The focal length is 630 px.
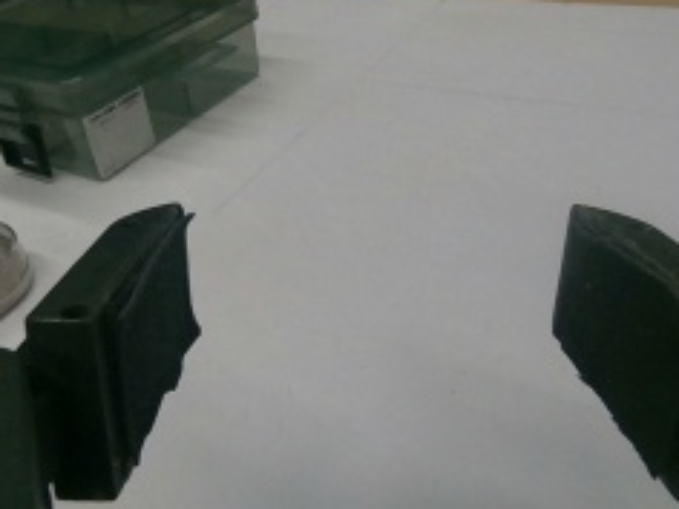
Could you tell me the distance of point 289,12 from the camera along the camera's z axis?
0.438 m

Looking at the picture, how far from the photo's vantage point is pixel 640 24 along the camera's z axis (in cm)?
37.0

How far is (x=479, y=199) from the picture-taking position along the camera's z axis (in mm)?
243

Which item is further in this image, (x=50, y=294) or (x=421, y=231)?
(x=421, y=231)

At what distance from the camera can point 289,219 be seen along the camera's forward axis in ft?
0.793

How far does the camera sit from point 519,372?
0.584 ft

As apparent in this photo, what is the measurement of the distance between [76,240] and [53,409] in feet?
0.617

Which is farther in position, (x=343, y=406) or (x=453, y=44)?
(x=453, y=44)

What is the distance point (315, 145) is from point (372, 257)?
8.5 centimetres

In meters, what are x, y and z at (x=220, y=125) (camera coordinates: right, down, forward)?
(-0.060, -0.065, 0.310)

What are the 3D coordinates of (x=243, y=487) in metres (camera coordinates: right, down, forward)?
(-0.024, 0.058, 0.156)

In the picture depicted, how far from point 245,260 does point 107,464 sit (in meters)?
0.154

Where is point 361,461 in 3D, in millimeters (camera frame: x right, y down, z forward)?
(5, 52, 160)

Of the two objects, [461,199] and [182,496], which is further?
[461,199]

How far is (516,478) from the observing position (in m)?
0.153

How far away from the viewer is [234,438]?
6.57 inches

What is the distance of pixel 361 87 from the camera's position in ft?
1.085

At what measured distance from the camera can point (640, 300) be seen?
8.2 centimetres

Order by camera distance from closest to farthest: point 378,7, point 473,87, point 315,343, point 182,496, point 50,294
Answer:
point 50,294, point 182,496, point 315,343, point 473,87, point 378,7

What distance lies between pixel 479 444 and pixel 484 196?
0.112 meters

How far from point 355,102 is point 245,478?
211 mm

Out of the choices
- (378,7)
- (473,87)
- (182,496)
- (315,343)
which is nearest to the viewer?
(182,496)

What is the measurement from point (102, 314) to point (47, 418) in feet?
0.041
